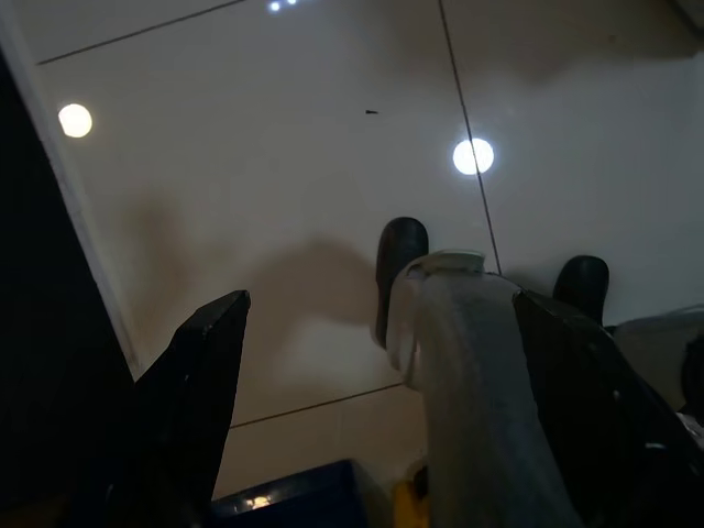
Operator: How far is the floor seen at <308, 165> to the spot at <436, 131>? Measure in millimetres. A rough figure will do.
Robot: Estimated: 185 mm.
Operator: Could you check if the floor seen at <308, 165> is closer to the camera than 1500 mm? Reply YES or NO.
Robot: YES
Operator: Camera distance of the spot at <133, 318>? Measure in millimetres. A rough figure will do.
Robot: It's 665 mm away.
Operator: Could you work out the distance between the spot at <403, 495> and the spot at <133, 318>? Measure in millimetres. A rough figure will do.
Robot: ~496 mm
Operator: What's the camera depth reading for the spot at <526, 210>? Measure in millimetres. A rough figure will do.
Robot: Approximately 639 mm.
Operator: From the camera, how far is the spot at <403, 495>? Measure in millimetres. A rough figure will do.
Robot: Its depth is about 693 mm.
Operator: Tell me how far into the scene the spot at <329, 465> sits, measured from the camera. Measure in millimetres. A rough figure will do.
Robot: 706 mm.
